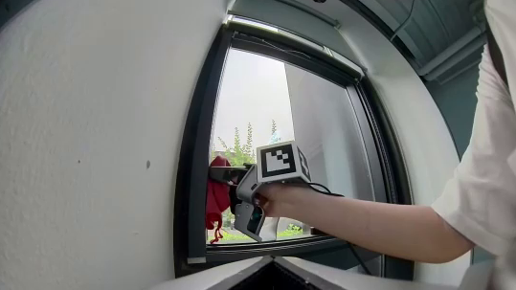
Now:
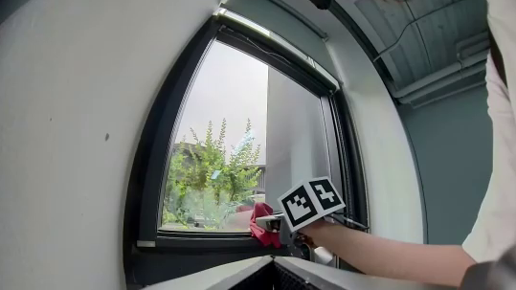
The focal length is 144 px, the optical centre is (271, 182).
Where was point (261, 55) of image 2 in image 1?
[280, 54]
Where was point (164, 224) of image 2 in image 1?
[211, 238]
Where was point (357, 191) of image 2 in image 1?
[399, 179]
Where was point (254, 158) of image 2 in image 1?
hidden
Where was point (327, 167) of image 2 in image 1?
[365, 157]
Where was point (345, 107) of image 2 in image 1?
[374, 94]
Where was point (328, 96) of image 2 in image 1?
[354, 84]
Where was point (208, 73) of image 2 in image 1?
[230, 82]
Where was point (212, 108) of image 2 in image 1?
[241, 116]
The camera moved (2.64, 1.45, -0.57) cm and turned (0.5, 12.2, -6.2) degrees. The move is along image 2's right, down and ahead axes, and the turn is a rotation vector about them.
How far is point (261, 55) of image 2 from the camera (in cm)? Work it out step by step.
Match in image 1: (280, 54)
Lens distortion: too large to triangulate
Depth ≈ 51.2 cm
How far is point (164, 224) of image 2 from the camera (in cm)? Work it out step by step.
Match in image 1: (211, 238)
Lens distortion: too large to triangulate
Depth ≈ 27.8 cm
